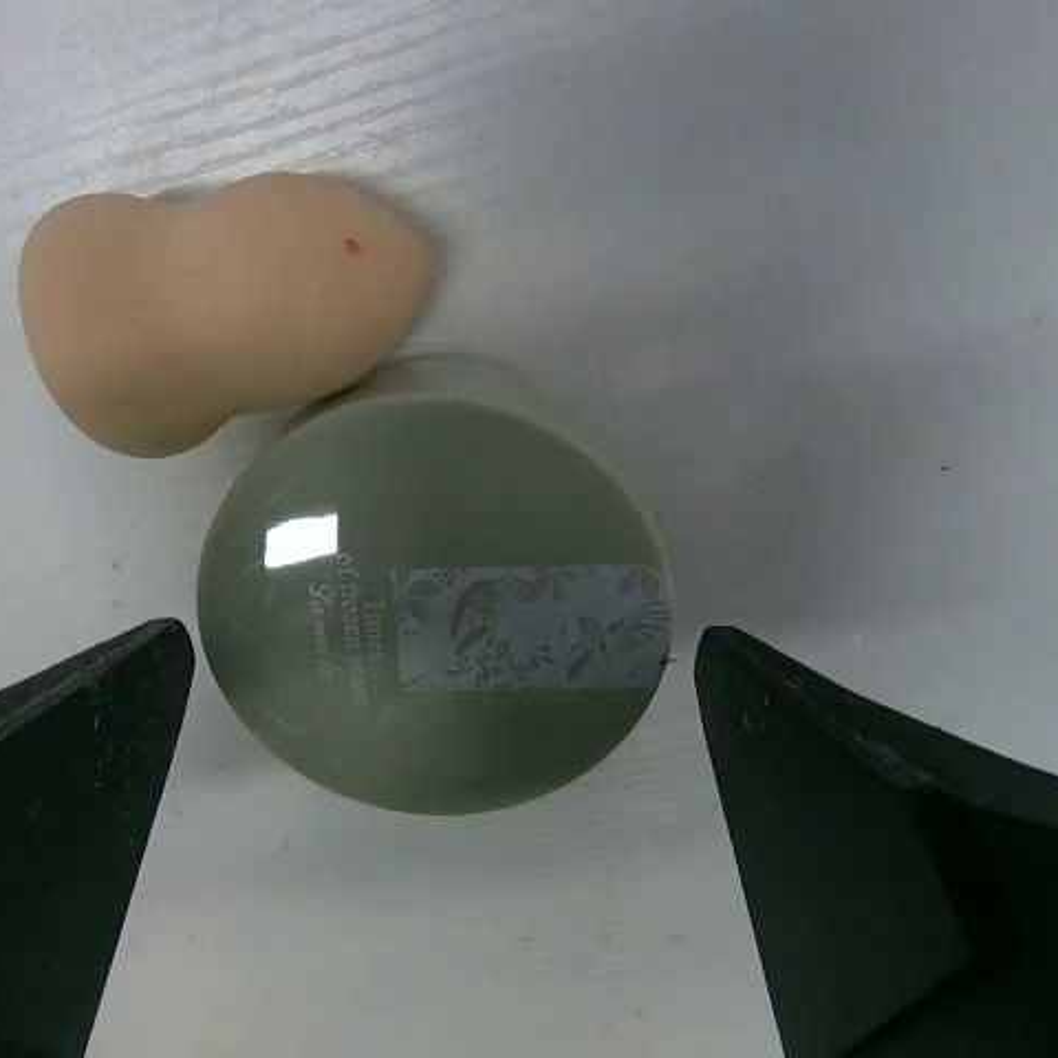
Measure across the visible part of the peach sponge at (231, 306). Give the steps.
True span: about 3.0 cm
Endpoints: (218, 188), (244, 413)
Span in pixels = sqrt((244 - 218)^2 + (413 - 188)^2) = 226 px
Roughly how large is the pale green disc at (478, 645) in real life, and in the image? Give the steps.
True span: about 7.5 cm
Endpoints: (287, 426), (587, 770)
Span in pixels = sqrt((587 - 287)^2 + (770 - 426)^2) = 456 px
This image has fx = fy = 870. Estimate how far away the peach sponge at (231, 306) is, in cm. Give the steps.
Depth = focal length * true span / span in pixels = 870 * 3.0 / 226 = 11.5 cm
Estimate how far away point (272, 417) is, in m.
0.149
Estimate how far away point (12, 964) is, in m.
0.094
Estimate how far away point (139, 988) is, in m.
0.213
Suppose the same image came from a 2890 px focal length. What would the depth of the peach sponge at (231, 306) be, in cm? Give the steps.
Depth = focal length * true span / span in pixels = 2890 * 3.0 / 226 = 38.4 cm
